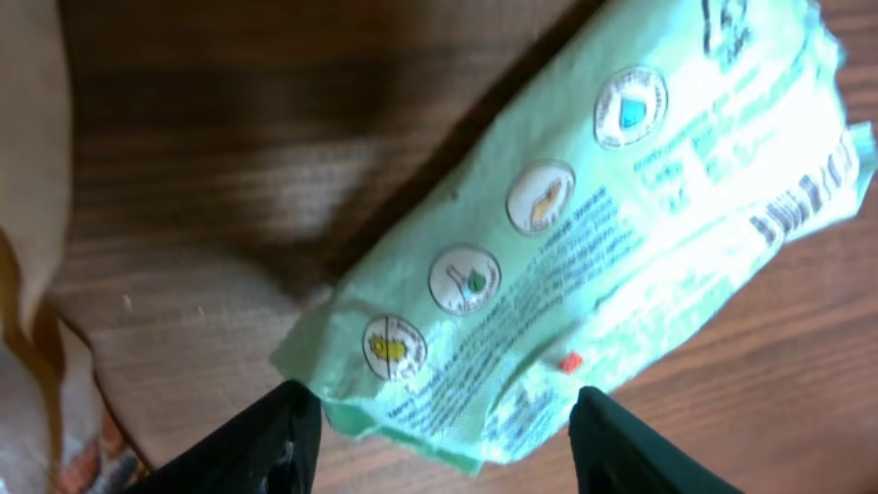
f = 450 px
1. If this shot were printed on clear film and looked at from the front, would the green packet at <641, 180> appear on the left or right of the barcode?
left
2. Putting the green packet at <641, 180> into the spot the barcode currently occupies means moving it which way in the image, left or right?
right
